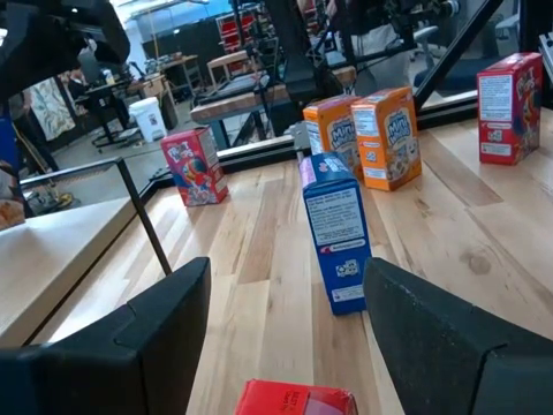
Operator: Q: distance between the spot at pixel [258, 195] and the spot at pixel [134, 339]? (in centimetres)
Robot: 56.3 cm
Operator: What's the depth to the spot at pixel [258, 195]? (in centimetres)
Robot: 62.1 cm
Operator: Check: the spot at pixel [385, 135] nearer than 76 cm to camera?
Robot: Yes
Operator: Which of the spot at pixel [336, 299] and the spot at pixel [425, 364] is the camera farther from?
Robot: The spot at pixel [336, 299]
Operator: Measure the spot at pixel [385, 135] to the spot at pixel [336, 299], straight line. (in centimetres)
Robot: 25.2 cm
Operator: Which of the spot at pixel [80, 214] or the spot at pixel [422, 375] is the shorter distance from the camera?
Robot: The spot at pixel [422, 375]
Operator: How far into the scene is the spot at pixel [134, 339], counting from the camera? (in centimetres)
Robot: 6.0 cm
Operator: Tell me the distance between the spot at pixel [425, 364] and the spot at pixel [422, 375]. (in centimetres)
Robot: 0.3 cm
